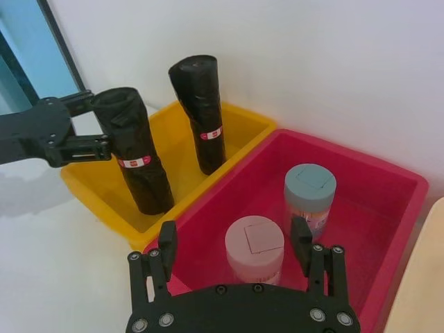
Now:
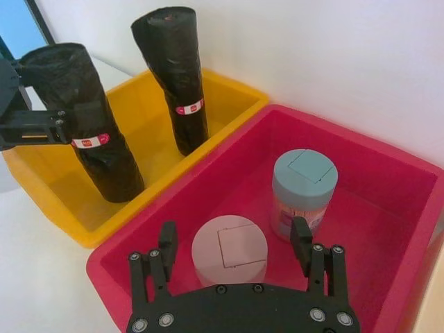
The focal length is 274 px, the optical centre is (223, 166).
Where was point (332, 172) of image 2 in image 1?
[332, 180]
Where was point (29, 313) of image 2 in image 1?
[86, 305]
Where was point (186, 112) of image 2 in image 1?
[208, 137]
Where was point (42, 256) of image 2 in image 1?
[92, 259]
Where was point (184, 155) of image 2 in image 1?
[207, 175]
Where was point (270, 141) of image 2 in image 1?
[279, 159]
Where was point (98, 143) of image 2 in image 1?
[142, 164]
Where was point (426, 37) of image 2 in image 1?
[395, 76]
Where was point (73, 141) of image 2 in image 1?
[123, 162]
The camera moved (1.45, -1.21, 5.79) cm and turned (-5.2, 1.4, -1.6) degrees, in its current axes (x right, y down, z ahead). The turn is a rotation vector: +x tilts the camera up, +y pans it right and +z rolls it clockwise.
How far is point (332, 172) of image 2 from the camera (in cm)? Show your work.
Match in image 1: (332, 180)
Lens distortion: small
Without the rotation = (332, 180) rotated by (5.2, -1.4, 1.6) degrees = (324, 158)
Shift in y = 158 - 172 = -14 px
Pixels from centre = 158 - 166 = -8 px
Depth = (focal length · move down - pixels from centre · move ahead) / shift = (274 · (-1.21) - (-8) · 5.79) / (-14) = (-331.54 - (-46.32)) / (-14) = -285.22 / (-14) = 20.4 cm
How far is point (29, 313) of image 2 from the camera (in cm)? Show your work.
Match in image 1: (86, 305)
Lens distortion: small
Without the rotation = (86, 305) rotated by (5.2, -1.4, 1.6) degrees = (80, 273)
Shift in x = 80 - 29 = 51 px
Pixels from centre = 80 - 223 = -143 px
Depth = (focal length · move right - pixels from centre · move ahead) / shift = (274 · 1.45 - (-143) · 5.79) / 51 = (397.3 - (-827.97)) / 51 = 1225.27 / 51 = 24.0 cm
